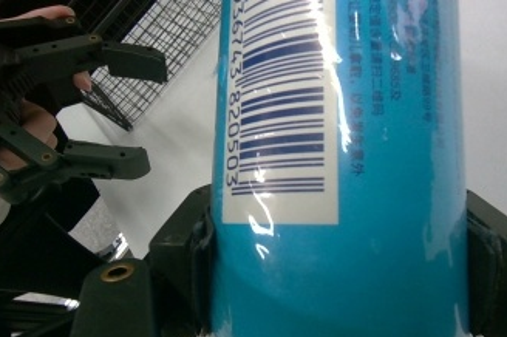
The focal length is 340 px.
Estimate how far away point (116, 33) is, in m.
0.41
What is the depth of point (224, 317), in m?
0.07
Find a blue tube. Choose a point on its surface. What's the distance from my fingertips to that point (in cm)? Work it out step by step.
Where the fingertips would meet: pixel (325, 204), depth ≈ 11.2 cm
Blue tube: pixel (339, 204), depth ≈ 6.0 cm
Ahead = object depth - fingertip depth = 6.0 - 11.2 = -5.2 cm
Right of the fingertips ≈ -0.2 cm
Down from the fingertips ≈ -0.3 cm
Straight-line distance = sqrt(ahead^2 + right^2 + down^2) = sqrt((-5.2)^2 + (-0.2)^2 + (-0.3)^2) = 5.2 cm
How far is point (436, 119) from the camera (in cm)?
6.5
